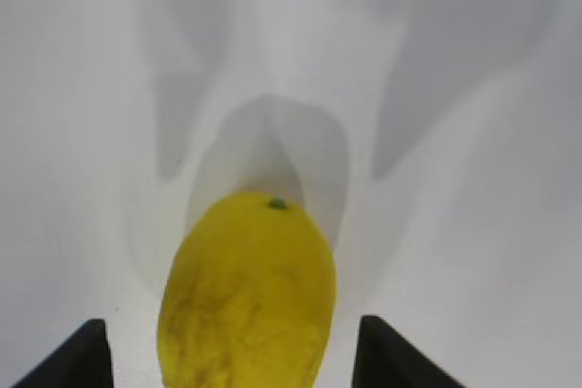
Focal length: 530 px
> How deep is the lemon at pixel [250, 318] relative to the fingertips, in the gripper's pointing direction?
0.008 metres
